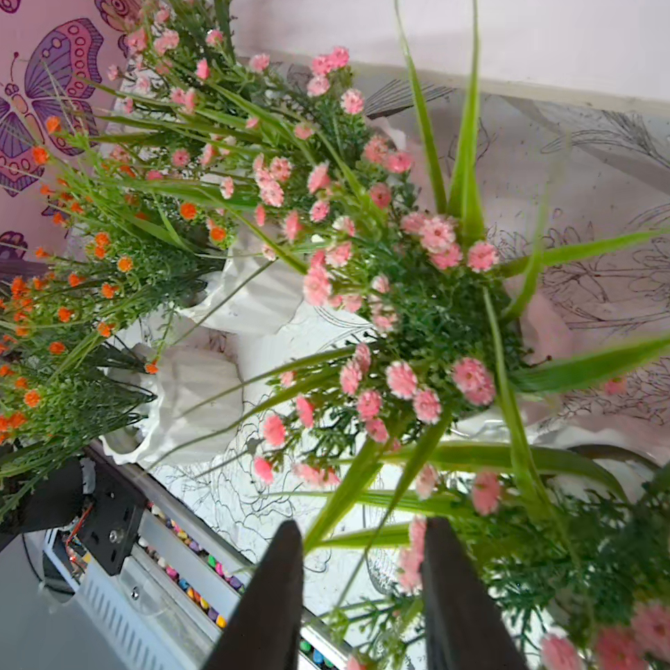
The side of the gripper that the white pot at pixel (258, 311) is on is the left.
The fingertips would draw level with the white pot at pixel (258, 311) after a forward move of 0.251 metres.
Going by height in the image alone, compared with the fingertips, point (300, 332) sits higher.
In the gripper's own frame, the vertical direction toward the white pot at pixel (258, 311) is down.
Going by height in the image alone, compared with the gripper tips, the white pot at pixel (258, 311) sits higher.
